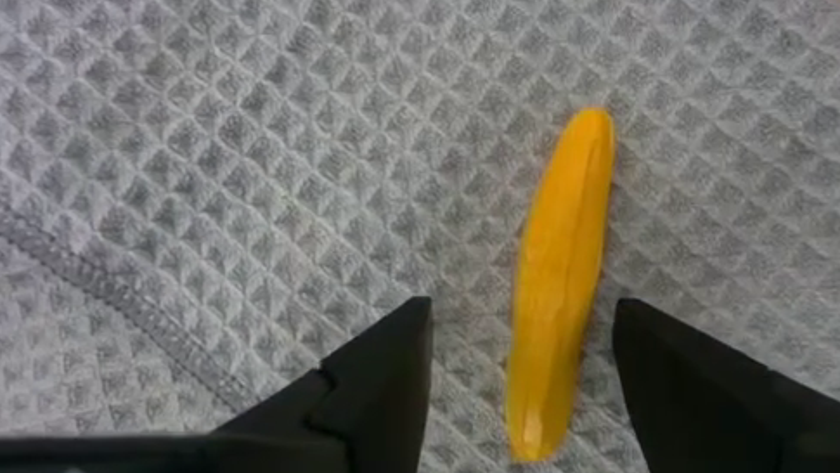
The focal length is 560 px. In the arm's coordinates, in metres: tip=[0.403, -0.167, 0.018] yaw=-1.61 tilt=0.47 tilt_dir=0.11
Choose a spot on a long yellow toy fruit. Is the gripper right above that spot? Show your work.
Long yellow toy fruit: at (556, 283)
Where the gripper would land: (525, 322)
Gap right in the image ≈ 0.006 m
Gap up in the image ≈ 0.008 m
Image right, in the arm's axes = (cos(yaw), sin(yaw)) = (cos(-1.61), sin(-1.61)) = (-0.039, -0.999)
Image up, in the arm's axes = (-sin(yaw), cos(yaw)) = (0.999, -0.039)
Move = gap right × image right + gap up × image up = 0.006 × (-0.039, -0.999) + 0.008 × (0.999, -0.039) = (0.008, -0.006) m
New position = tip + move = (0.403, -0.167) + (0.008, -0.006) = (0.411, -0.173) m
Length of the move = √(0.008² + (-0.006)²) = 0.010 m
Lined up (within 0.02 m)? 0.010 < 0.02, so yes
